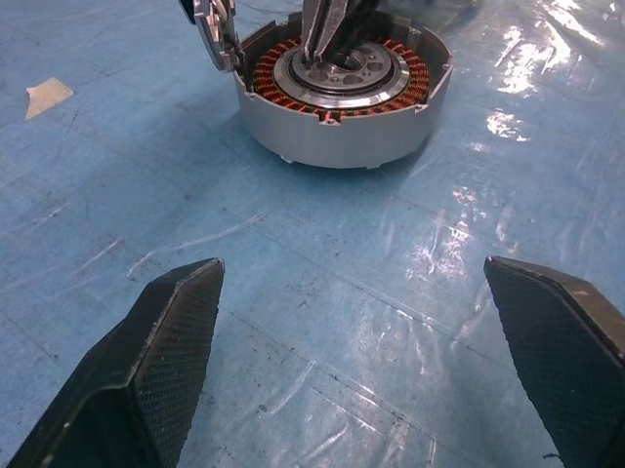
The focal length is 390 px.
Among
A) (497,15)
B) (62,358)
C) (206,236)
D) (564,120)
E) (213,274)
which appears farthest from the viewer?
(497,15)

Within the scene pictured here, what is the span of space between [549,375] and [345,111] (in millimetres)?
116

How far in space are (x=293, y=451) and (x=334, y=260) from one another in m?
0.064

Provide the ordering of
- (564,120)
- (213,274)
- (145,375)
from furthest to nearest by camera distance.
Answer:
1. (564,120)
2. (213,274)
3. (145,375)

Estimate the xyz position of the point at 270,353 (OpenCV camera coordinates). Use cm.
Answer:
(-1.5, 3.7, 12.3)

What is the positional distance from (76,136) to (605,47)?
0.314 metres

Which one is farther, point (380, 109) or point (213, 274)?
point (380, 109)

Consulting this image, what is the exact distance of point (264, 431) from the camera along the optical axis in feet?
0.364

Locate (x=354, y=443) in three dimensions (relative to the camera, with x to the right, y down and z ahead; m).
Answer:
(0.011, 0.059, 0.109)

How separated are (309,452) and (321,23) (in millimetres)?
159

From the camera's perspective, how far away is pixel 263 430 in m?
0.111

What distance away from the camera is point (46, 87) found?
8.30 inches

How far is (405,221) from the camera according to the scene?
15.4cm

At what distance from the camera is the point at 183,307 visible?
0.076 meters

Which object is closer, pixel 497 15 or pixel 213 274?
pixel 213 274

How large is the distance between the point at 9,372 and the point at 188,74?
171 millimetres

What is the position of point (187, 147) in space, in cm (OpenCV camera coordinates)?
(-6.1, -4.2, 18.0)

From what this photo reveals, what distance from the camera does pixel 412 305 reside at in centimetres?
13.2

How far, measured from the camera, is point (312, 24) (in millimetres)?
158

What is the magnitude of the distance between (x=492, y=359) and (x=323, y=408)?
0.056 meters

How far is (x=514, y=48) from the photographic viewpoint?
237 millimetres

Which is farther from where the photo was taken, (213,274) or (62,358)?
(62,358)

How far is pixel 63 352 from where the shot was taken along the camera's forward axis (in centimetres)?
12.3
